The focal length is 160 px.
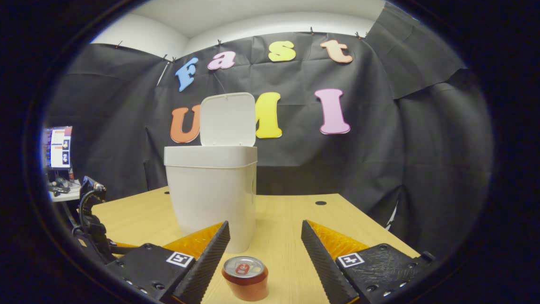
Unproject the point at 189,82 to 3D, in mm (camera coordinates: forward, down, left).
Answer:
(976, -647, 651)

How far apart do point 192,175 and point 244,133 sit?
23.6 cm

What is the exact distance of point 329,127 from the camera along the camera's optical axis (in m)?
0.745

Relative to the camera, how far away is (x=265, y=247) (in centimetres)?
31.8

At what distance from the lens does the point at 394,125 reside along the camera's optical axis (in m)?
0.611

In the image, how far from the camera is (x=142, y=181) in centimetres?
89.8

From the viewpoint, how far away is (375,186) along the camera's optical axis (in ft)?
2.154

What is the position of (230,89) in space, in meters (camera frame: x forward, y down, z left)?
(0.896, -0.472, 0.257)

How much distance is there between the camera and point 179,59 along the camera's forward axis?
3.382ft

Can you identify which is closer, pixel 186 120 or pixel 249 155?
pixel 249 155

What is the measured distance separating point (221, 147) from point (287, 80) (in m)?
0.776

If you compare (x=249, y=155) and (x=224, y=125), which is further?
(x=224, y=125)

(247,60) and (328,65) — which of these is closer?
(328,65)

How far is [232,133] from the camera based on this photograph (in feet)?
1.493

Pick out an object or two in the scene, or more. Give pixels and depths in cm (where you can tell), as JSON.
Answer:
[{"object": "pop can", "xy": [245, 278]}, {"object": "tabletop", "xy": [289, 228], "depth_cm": 41.5}, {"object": "bin", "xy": [211, 190], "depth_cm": 26.0}]

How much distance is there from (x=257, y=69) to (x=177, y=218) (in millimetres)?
1018

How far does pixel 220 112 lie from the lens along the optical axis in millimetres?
448

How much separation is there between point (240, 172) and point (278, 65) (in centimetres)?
90.6
